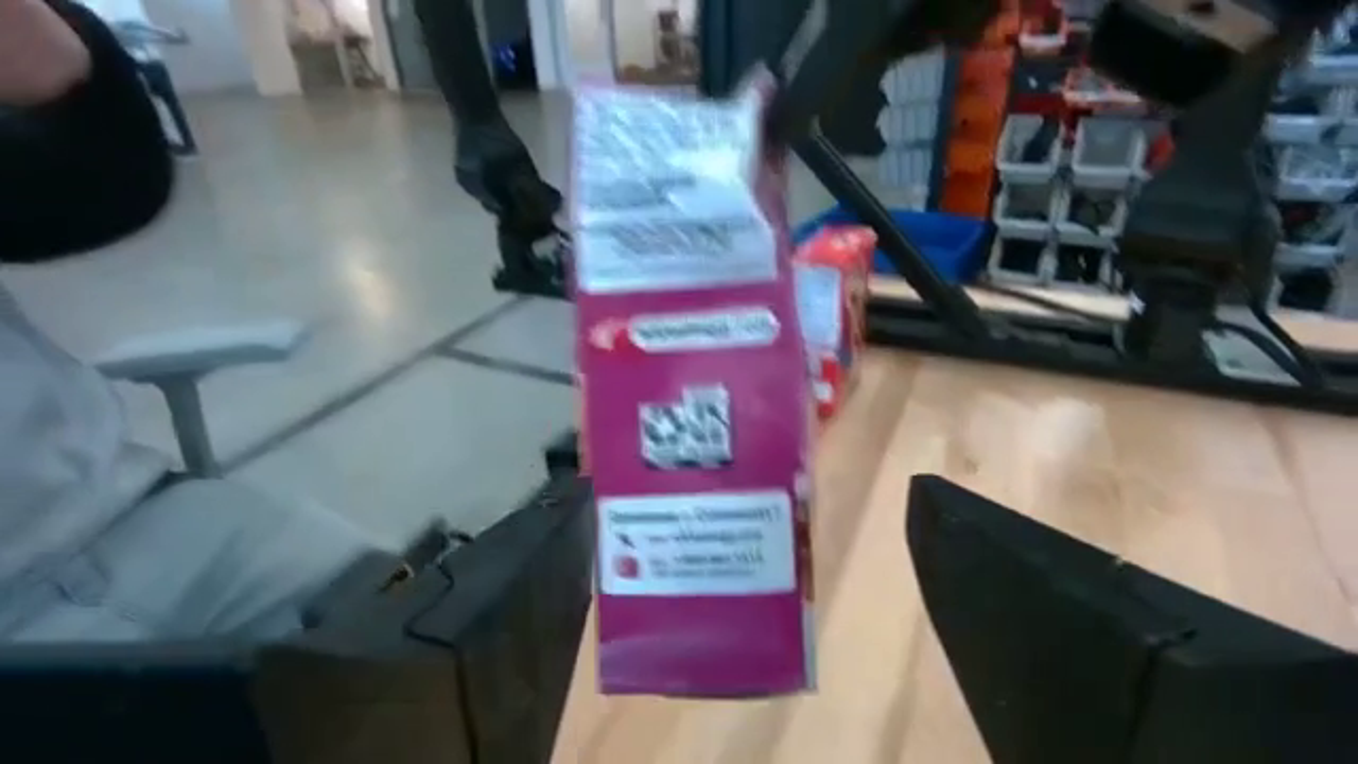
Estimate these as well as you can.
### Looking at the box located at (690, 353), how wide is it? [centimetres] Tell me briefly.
Roughly 3.9 cm.

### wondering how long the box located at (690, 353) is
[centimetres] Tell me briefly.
Estimated 10.8 cm.

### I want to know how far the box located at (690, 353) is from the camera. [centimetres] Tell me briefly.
Roughly 12.1 cm.

